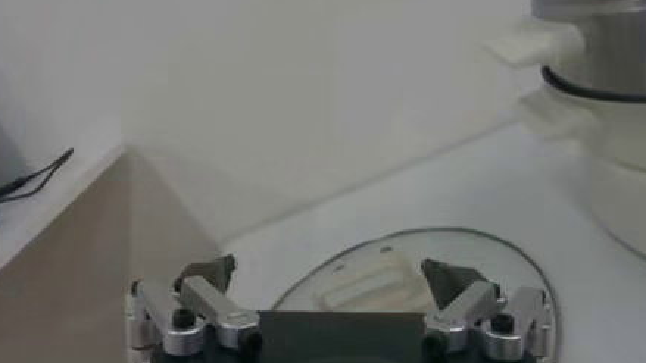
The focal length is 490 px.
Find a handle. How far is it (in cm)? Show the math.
Pixel: (539, 41)
Edges: (483, 47), (581, 34)
Size in the image = √((581 - 483)² + (47 - 34)²) = 99 px
Physical size ≈ 7.0 cm
Depth = focal length × physical size / size in the image = 490 × 7.0 / 99 = 34.6 cm
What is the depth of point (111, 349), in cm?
79.7
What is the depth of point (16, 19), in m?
0.634
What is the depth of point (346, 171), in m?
0.693
